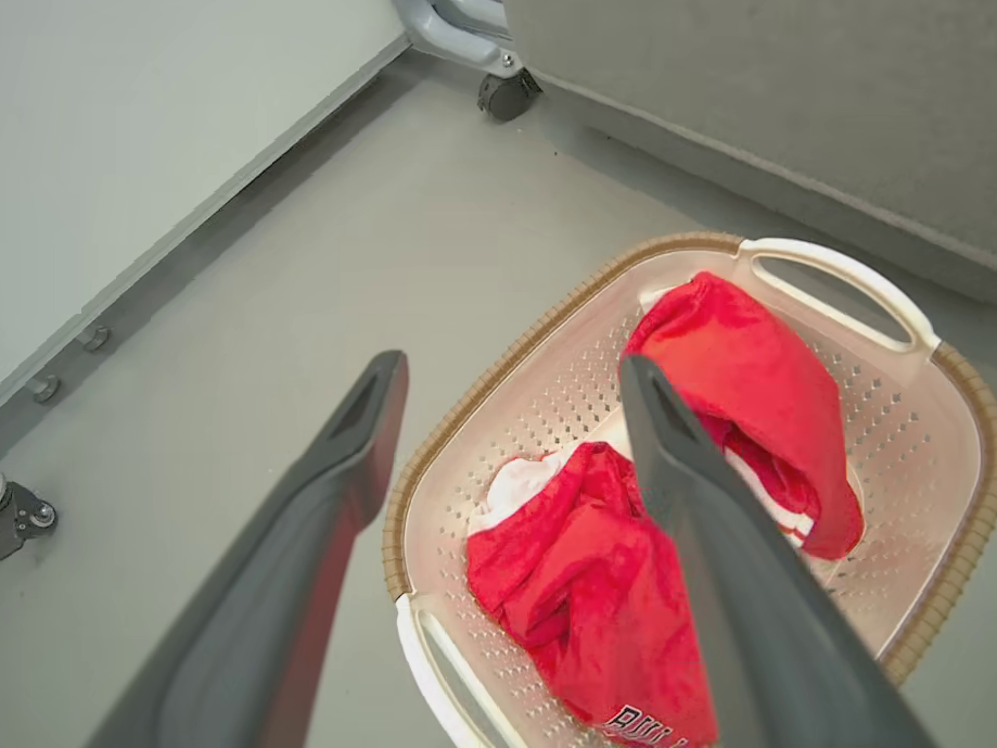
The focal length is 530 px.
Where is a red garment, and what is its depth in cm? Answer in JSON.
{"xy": [751, 380], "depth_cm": 28.5}
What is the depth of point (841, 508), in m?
0.29
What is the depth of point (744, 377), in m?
0.29
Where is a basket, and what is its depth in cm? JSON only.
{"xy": [929, 453], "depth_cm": 28.4}
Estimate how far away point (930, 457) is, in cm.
28.4
